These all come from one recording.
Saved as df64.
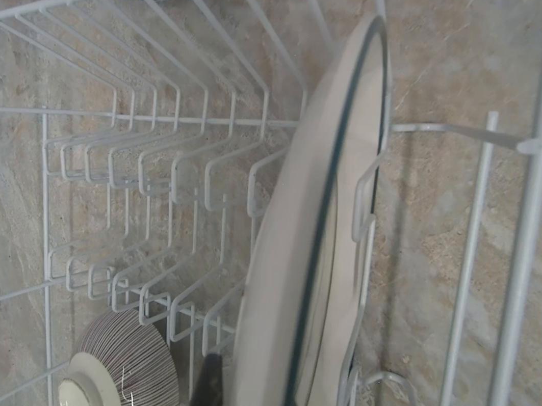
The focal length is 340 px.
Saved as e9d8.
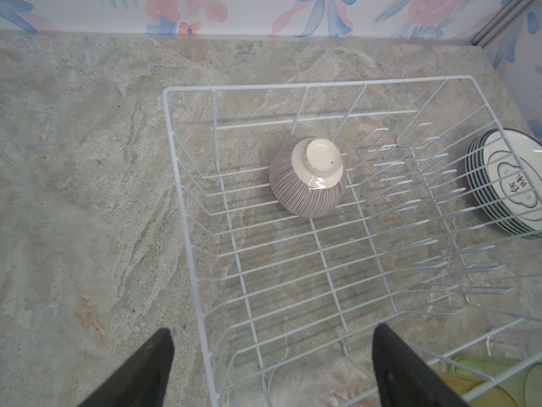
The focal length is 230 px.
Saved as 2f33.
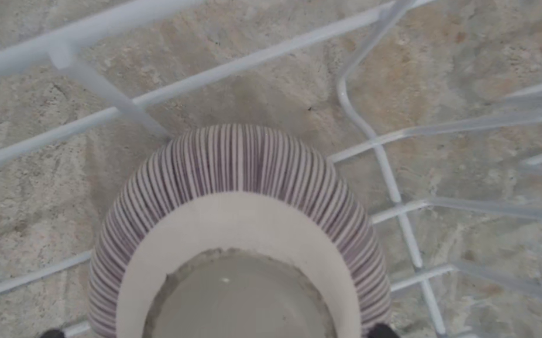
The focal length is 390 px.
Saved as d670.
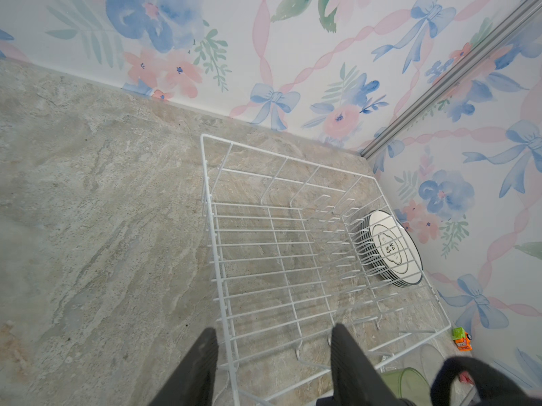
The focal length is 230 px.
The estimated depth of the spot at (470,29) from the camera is 0.630 m.
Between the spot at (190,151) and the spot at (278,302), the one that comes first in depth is the spot at (278,302).
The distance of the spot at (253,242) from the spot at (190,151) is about 0.213 m.
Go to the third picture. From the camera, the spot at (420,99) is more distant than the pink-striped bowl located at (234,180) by 0.076 m.
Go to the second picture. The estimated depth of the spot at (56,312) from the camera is 0.241 m.
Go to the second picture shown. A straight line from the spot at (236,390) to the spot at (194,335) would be 0.075 m long.
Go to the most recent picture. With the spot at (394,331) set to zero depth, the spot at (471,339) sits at 0.157 m.
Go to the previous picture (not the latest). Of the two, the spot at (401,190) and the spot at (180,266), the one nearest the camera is the spot at (180,266).
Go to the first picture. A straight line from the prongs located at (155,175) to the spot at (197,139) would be 0.058 m long.
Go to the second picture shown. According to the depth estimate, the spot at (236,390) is 0.256 m from the camera.
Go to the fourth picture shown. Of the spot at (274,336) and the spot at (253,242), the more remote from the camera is the spot at (253,242).
